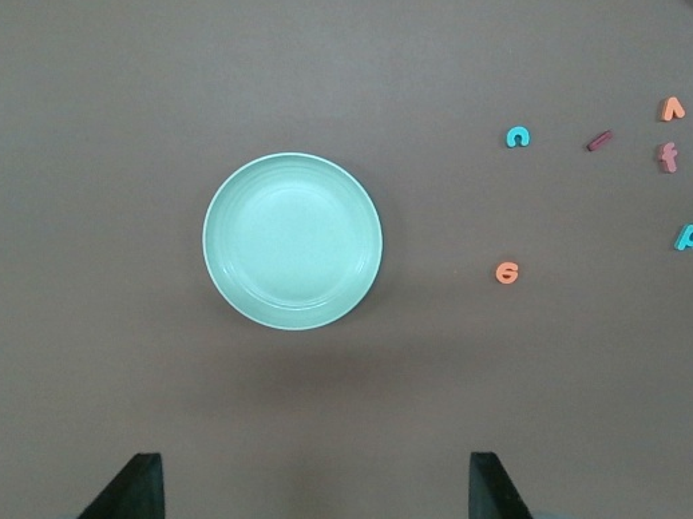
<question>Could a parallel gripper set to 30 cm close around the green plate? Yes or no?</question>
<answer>yes</answer>
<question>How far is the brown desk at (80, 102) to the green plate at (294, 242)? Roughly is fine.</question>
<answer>28 cm</answer>
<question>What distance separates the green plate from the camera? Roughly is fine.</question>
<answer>59 cm</answer>
